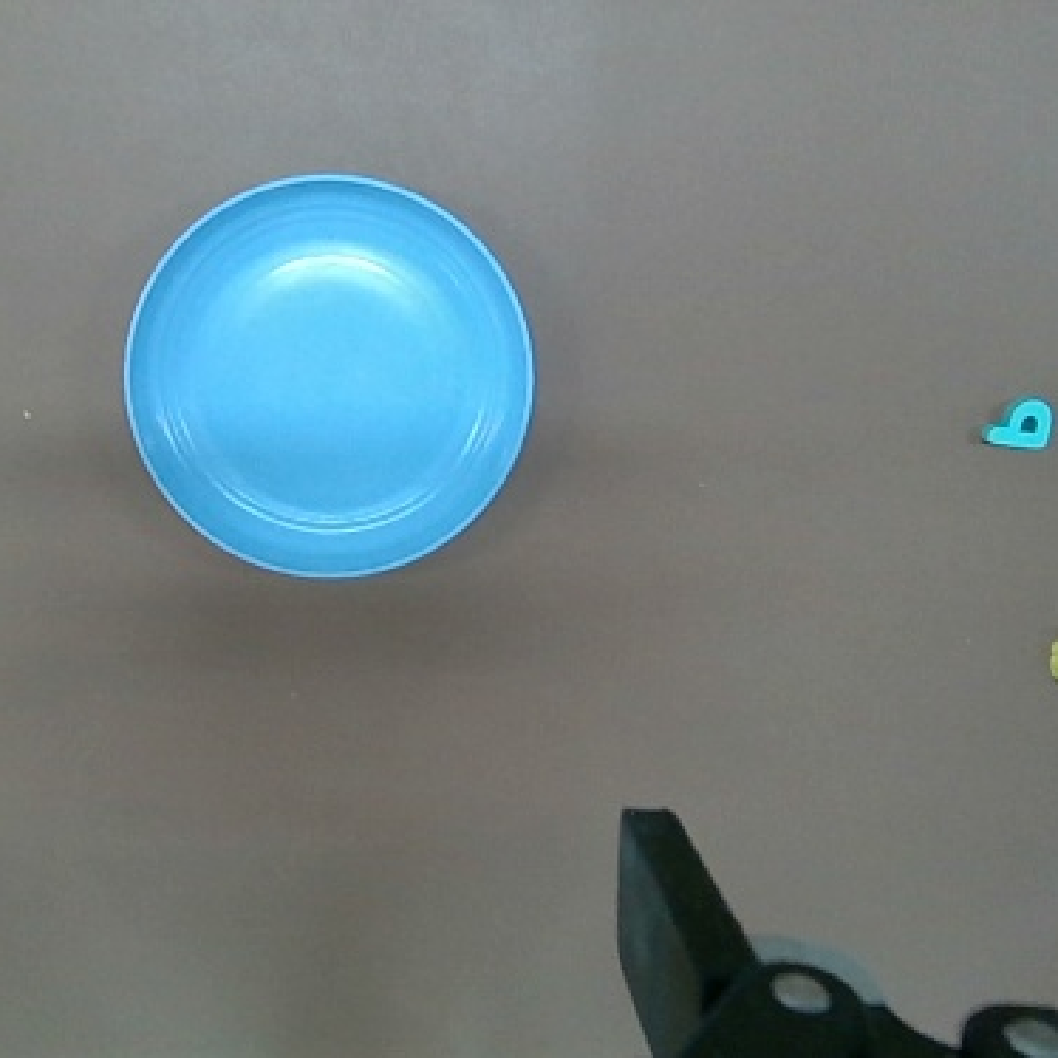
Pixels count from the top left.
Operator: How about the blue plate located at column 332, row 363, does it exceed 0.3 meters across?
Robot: No
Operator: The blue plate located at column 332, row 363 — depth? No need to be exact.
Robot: Roughly 22 inches from the viewpoint.
